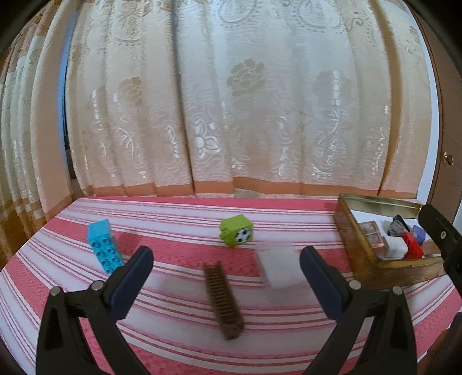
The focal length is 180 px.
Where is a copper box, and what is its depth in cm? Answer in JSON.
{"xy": [348, 228], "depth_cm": 22.3}
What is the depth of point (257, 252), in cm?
20.9
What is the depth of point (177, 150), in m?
0.35
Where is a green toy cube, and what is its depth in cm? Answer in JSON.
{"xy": [236, 229], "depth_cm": 24.1}
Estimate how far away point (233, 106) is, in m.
0.34
